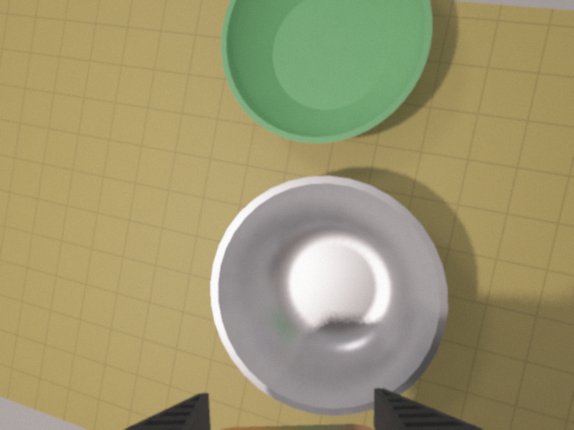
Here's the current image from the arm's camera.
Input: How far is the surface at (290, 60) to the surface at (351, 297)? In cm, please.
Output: 12 cm
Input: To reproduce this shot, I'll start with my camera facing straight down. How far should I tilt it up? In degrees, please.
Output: 16°
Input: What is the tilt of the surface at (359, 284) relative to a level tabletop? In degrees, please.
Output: 0°
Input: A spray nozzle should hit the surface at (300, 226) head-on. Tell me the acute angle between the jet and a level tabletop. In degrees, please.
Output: 54°
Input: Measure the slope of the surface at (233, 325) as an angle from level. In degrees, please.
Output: 68°
